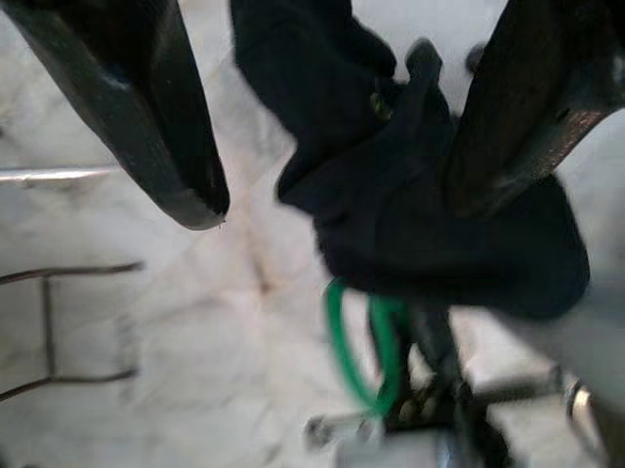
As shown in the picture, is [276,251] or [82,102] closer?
[82,102]

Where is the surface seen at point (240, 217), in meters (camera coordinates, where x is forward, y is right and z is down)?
(0.976, -0.180, -0.057)

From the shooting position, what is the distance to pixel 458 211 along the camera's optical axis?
0.322 feet

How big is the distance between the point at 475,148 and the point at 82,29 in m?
0.074

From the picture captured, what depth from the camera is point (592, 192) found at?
0.896 meters

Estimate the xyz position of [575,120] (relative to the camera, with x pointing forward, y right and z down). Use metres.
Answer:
(0.062, 0.042, -0.019)

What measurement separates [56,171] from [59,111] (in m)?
0.229

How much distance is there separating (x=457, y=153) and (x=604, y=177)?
1.018 m

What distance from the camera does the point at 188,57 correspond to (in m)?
0.073

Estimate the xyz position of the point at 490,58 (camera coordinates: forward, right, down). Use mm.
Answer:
(76, 35, -36)

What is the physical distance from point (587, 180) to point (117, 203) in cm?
113.5

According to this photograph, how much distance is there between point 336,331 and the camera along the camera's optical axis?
0.788ft

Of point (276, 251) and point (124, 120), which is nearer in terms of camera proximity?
point (124, 120)

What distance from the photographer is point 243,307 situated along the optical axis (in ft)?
3.497

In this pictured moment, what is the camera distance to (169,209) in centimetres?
8.3

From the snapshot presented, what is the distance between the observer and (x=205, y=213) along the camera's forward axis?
0.088 m

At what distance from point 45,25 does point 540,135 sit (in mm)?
77

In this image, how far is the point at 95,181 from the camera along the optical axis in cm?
98.3

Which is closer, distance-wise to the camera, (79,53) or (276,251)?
(79,53)

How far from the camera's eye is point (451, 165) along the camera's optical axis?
0.098 meters

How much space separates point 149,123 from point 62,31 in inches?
0.60
